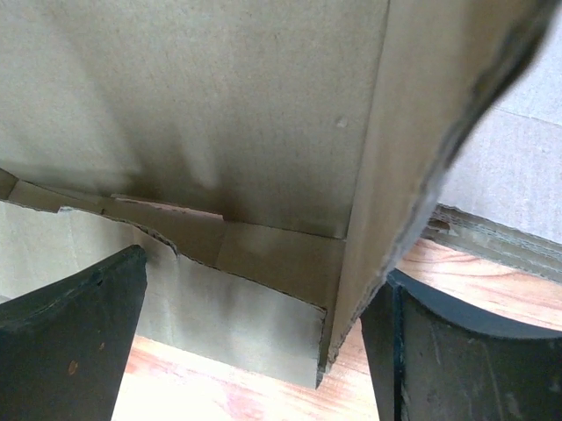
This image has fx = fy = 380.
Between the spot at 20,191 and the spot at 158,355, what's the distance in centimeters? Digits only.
11.7
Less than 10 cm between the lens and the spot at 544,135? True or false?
false
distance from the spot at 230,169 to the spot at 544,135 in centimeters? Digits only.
12.7
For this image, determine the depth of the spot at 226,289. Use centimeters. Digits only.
14.0
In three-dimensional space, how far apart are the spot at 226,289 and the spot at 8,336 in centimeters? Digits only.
7.8
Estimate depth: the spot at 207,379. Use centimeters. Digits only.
18.3
